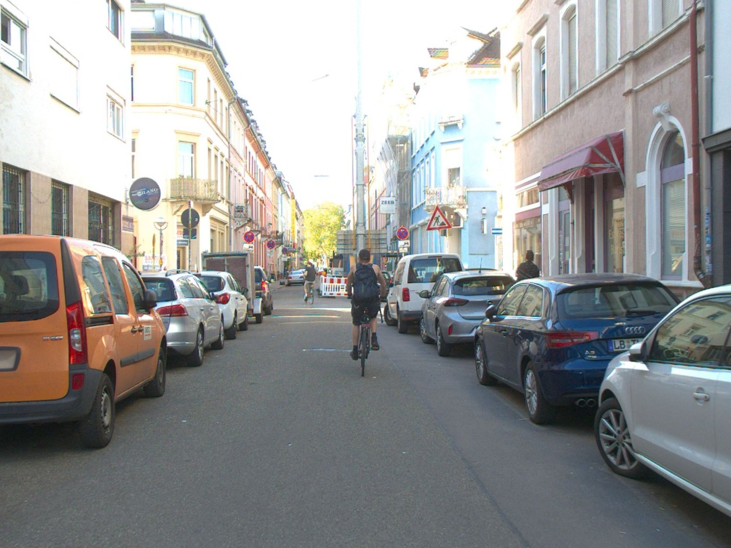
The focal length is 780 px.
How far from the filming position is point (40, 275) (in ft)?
20.6

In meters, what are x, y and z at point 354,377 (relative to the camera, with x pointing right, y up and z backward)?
(-0.16, -1.41, -11.11)

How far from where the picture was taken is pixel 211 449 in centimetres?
679

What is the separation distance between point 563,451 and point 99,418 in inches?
157

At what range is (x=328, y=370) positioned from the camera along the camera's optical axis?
38.8 feet

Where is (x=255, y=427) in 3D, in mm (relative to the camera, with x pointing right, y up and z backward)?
(-1076, -1431, -7546)

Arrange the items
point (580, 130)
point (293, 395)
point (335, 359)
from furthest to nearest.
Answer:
point (580, 130), point (335, 359), point (293, 395)

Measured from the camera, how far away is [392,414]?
27.4 ft

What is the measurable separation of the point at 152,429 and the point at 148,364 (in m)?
1.18

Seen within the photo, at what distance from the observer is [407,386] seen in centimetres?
1033

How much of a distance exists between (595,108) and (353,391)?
9.81 metres

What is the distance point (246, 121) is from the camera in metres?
56.6

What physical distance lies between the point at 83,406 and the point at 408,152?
4532 cm

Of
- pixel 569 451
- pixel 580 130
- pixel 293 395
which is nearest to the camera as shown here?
pixel 569 451

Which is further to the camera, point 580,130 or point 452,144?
point 452,144

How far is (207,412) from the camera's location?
8.39 meters

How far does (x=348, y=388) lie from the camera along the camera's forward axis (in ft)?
33.2

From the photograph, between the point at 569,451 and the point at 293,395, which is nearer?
the point at 569,451

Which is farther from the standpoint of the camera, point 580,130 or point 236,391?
point 580,130

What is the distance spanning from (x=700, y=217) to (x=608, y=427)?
6.98 m

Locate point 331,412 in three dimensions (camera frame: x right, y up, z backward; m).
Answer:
(-0.36, -1.43, -8.42)

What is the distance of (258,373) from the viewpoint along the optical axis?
452 inches

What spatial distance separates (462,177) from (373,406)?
31.2 metres
